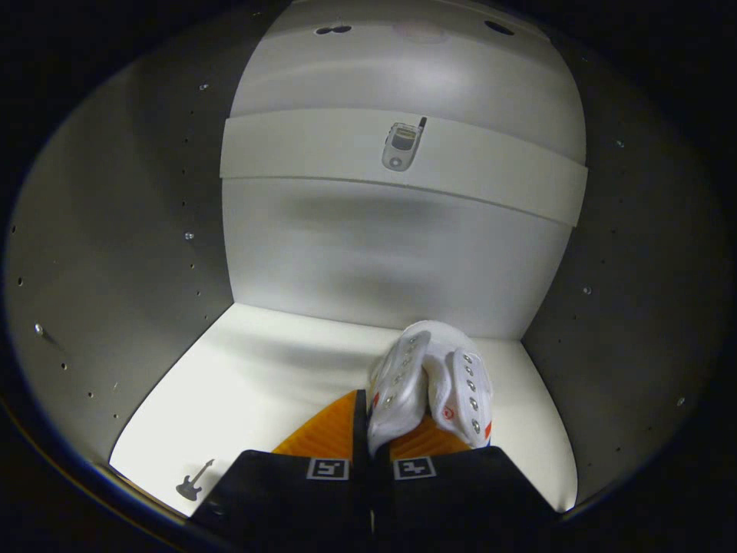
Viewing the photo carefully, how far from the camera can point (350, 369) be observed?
0.194 m

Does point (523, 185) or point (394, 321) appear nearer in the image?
point (523, 185)

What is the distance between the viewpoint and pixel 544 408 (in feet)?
0.487

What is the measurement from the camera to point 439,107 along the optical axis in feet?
0.507

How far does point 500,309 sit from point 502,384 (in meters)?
0.086

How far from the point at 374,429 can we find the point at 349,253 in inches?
6.47

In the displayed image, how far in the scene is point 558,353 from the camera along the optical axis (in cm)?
17.2

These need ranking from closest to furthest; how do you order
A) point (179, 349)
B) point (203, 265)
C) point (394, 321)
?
point (179, 349), point (203, 265), point (394, 321)

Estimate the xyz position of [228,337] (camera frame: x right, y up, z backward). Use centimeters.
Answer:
(-13.4, -6.5, -20.7)

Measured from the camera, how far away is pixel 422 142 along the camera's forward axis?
16.8cm

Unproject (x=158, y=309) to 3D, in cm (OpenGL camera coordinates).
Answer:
(-16.4, -2.7, -14.4)

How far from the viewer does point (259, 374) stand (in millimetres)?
174

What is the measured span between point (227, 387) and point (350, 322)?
142mm

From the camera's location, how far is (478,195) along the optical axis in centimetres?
18.1

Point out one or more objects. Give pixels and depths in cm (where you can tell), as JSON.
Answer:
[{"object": "shoe cabinet", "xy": [105, 253]}, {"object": "bright white bottom shelf", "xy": [259, 384], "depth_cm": 16.3}, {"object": "flip phone", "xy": [402, 144], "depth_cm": 17.1}, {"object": "small guitar sticker", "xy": [187, 485]}]

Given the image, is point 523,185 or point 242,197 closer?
point 523,185

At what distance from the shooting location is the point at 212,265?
215 mm

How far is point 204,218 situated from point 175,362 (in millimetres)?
150
